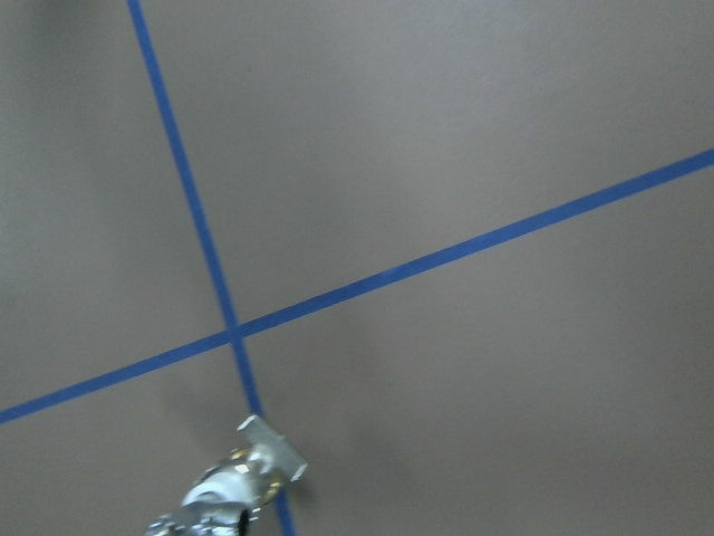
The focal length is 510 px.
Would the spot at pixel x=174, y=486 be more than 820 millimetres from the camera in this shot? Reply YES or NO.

NO

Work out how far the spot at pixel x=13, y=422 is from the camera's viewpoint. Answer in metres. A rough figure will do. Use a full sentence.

The spot at pixel x=13, y=422 appears at a camera distance of 0.42 metres.

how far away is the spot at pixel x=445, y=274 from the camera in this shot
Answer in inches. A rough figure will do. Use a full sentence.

The range from the camera to the spot at pixel x=445, y=274 is 14 inches.

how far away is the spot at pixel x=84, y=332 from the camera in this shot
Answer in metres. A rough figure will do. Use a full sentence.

The estimated depth of the spot at pixel x=84, y=332 from the camera is 0.41 metres.

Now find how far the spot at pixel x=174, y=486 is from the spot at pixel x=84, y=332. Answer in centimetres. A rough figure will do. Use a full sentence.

The 3D distance between the spot at pixel x=84, y=332 and the spot at pixel x=174, y=486 comes to 14 centimetres.

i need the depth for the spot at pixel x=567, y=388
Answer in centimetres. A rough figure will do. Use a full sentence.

From the lens, the spot at pixel x=567, y=388 is about 35 centimetres away.

